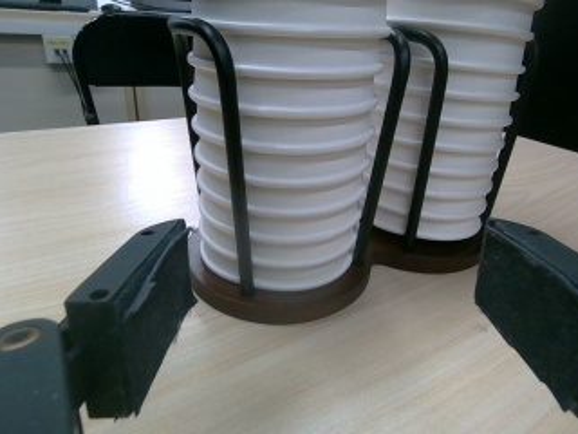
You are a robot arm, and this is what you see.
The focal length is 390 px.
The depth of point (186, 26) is 14.4 centimetres.
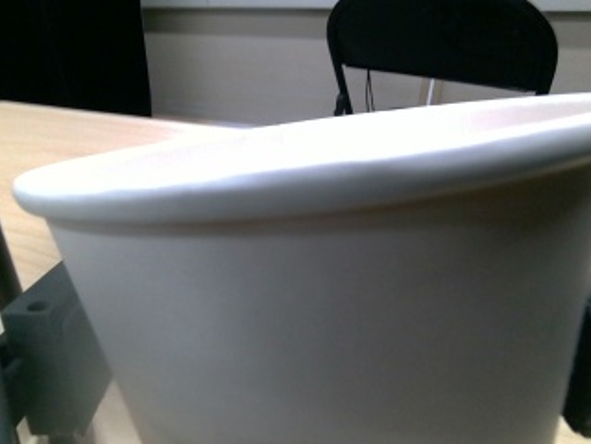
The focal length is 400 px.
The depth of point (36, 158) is 36.2 centimetres.
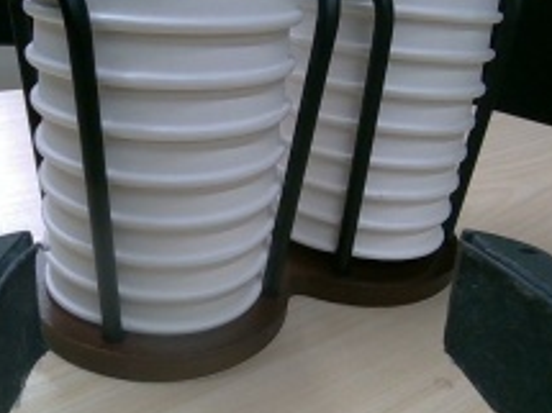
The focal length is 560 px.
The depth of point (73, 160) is 16.4 centimetres.
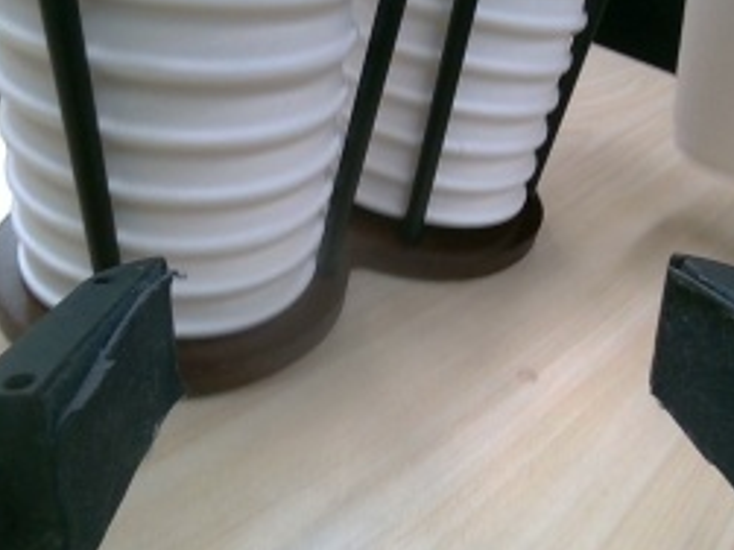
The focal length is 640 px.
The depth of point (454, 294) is 22.2 centimetres.
